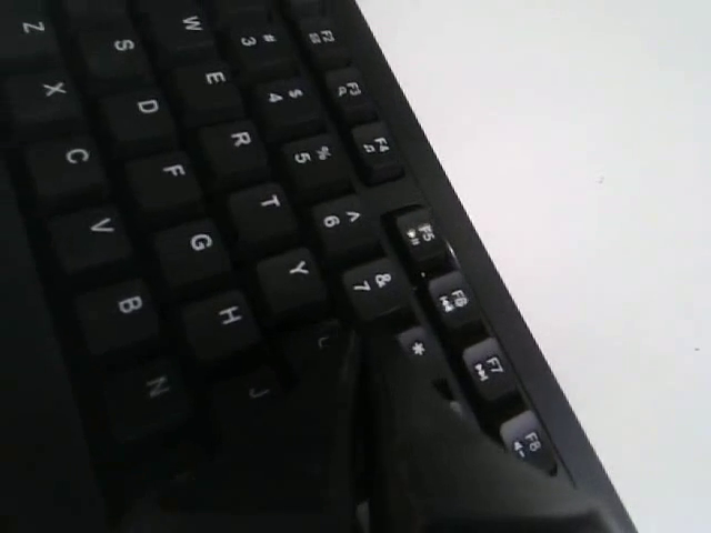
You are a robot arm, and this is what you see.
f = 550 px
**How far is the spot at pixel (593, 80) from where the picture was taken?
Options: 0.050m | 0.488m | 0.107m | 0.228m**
0.228m

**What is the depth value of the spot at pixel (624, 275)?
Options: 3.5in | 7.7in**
7.7in

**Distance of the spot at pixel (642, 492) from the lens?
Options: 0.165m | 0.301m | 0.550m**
0.165m

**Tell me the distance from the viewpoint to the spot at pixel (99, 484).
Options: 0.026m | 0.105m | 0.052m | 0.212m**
0.105m

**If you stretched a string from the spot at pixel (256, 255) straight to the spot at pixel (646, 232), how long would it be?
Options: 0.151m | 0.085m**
0.151m

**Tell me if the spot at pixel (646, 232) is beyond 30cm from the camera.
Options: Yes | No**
No

